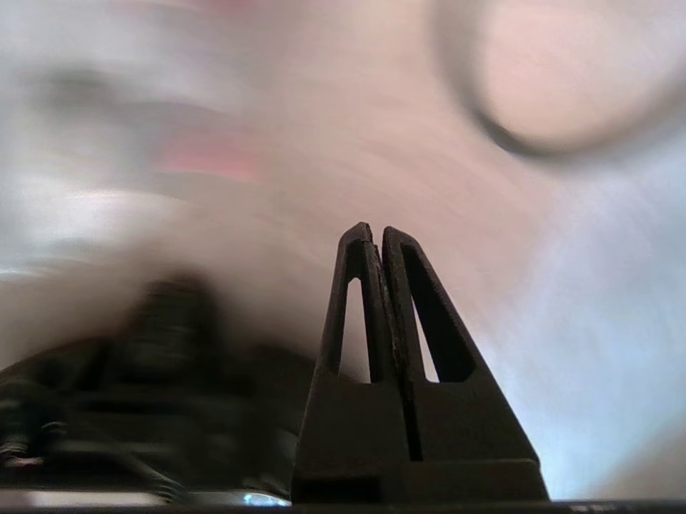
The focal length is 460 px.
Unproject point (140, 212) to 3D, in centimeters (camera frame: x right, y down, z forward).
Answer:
(-20.2, -4.4, 45.8)

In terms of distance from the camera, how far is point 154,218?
0.463 metres

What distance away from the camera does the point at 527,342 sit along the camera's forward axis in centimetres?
60.5

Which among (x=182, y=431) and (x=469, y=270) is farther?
(x=469, y=270)

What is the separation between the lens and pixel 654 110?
411mm

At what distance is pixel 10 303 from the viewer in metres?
0.515

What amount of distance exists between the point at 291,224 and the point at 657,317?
0.479m

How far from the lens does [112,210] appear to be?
454 millimetres

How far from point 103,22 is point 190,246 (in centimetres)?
21.8

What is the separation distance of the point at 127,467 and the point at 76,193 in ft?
0.855

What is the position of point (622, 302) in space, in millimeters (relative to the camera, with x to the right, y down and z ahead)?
(345, 56, 564)

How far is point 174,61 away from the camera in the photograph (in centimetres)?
37.3

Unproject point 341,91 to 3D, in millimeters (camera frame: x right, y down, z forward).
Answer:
(-2, -142, 393)

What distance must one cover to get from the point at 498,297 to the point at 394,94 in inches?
11.18

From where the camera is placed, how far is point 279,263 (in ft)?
1.668

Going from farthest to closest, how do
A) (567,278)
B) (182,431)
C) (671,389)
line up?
(671,389), (567,278), (182,431)

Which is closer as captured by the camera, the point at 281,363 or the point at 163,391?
the point at 163,391

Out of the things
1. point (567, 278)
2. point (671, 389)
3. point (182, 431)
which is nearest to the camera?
point (182, 431)

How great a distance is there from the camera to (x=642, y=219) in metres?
0.487

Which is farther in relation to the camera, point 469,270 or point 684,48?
point 469,270

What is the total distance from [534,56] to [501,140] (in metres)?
0.075

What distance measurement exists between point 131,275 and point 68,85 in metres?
0.204

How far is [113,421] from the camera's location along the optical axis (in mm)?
348
